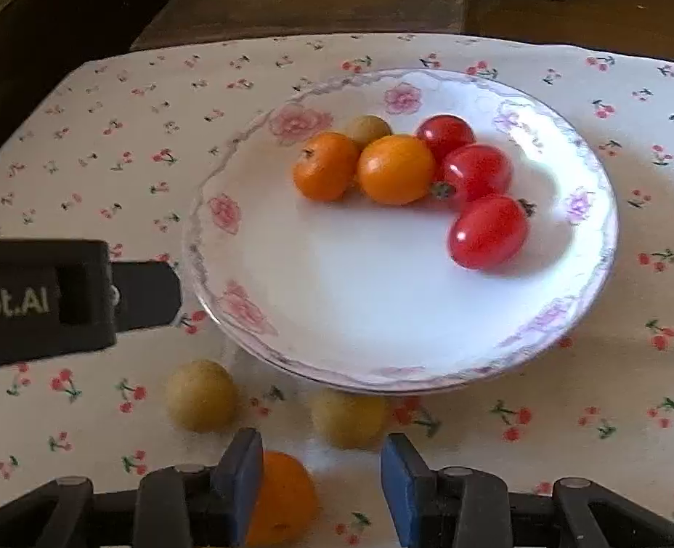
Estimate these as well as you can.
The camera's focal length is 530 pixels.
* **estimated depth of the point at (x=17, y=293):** 3 in
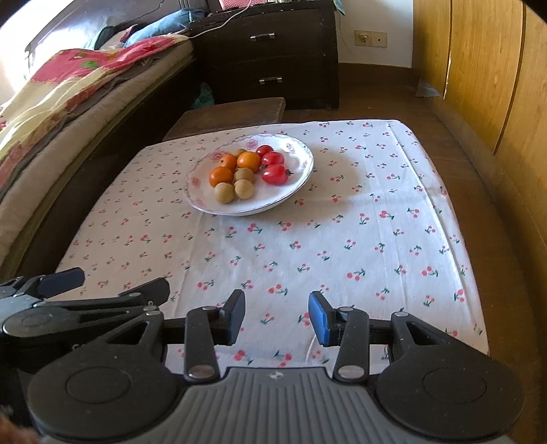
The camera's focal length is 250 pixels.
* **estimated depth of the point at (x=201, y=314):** 4 in
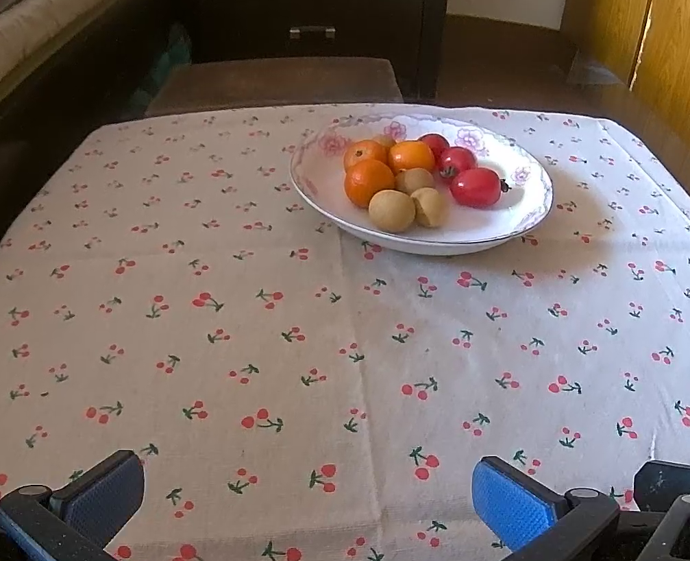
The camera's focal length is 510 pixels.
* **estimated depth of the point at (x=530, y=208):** 13 in
